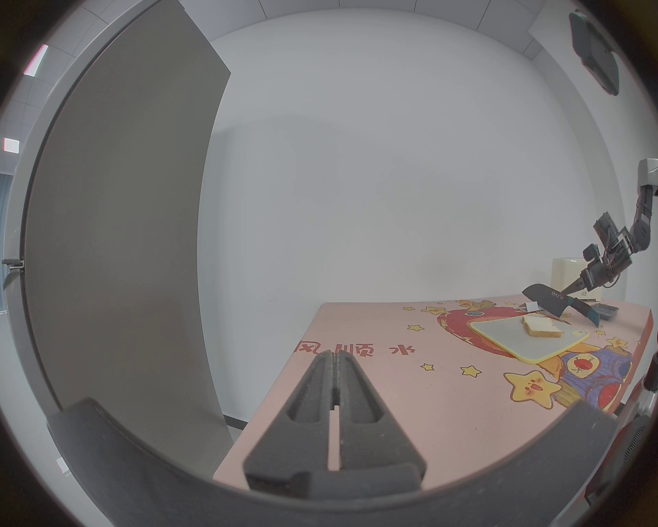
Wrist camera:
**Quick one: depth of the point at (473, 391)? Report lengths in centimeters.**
~13.2 centimeters

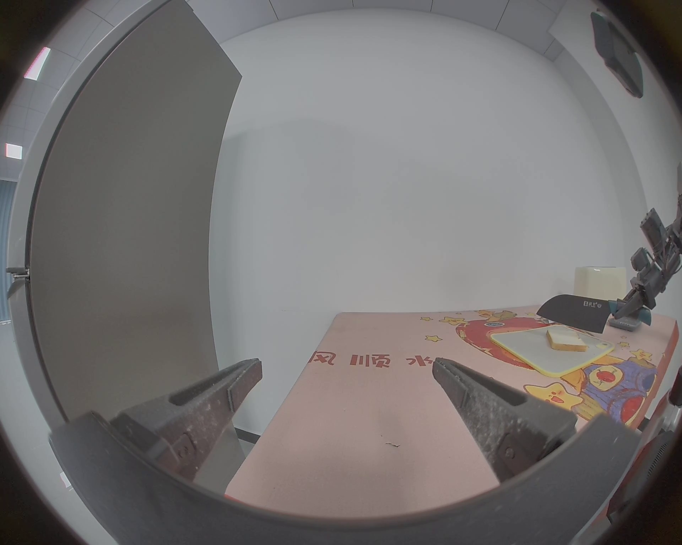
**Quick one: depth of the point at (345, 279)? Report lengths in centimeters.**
~58.8 centimeters

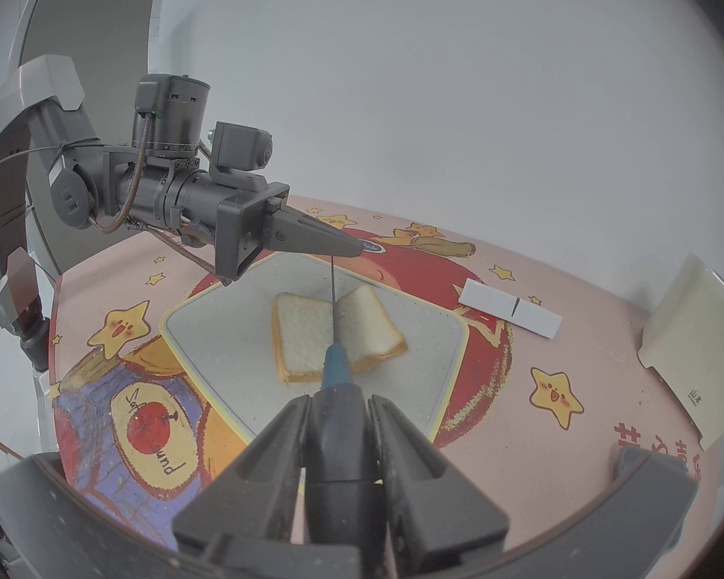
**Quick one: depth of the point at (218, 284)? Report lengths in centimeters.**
~21.4 centimeters

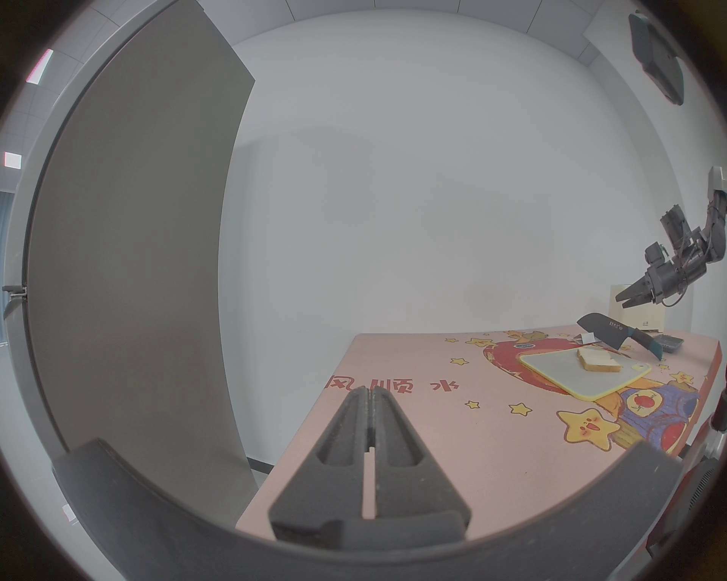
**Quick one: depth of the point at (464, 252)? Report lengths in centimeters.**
~56.3 centimeters

